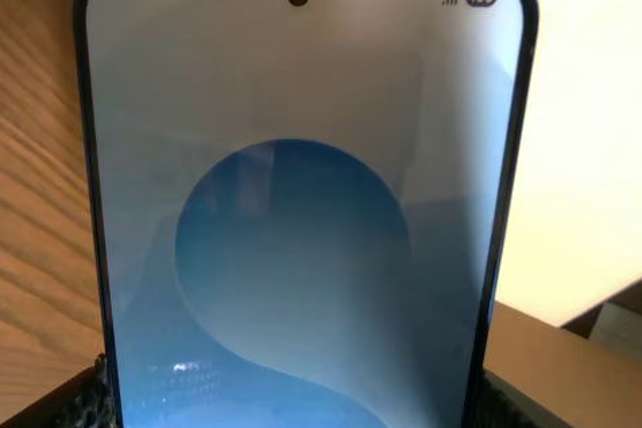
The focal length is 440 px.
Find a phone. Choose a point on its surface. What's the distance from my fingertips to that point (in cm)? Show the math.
Where the fingertips would meet: at (287, 394), depth ~ 9.5 cm
Phone: at (302, 119), depth ~ 7.3 cm
Ahead = object depth - fingertip depth = 7.3 - 9.5 = -2.2 cm
Right of the fingertips ~ 0.3 cm
Down from the fingertips ~ -5.4 cm
Distance = sqrt(ahead**2 + right**2 + down**2) = sqrt((-2.2)**2 + 0.3**2 + (-5.4)**2) = 5.8 cm
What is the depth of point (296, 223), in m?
0.078
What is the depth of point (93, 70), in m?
0.072
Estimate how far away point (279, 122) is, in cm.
7.3
